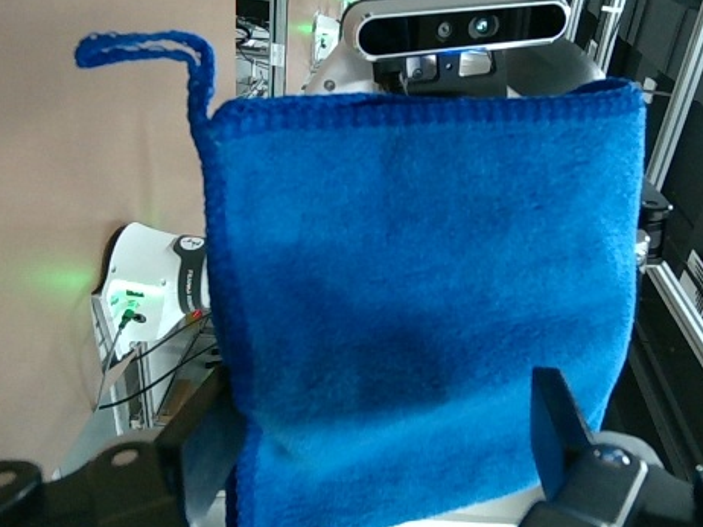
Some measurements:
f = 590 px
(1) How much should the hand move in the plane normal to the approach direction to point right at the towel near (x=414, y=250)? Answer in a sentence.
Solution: The horizontal and vertical correction to target the towel is 0.8cm right and 5.1cm up.
